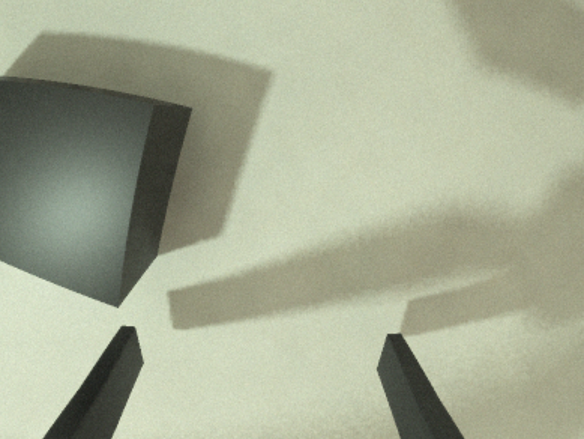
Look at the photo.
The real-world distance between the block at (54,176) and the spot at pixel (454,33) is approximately 12.0 centimetres.
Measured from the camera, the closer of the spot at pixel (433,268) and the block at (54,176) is the block at (54,176).
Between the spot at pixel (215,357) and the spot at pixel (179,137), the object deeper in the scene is the spot at pixel (215,357).
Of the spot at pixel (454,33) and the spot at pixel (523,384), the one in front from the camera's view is the spot at pixel (454,33).
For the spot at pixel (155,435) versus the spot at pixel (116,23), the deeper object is the spot at pixel (155,435).
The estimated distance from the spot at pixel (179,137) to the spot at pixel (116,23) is 4.5 centimetres.
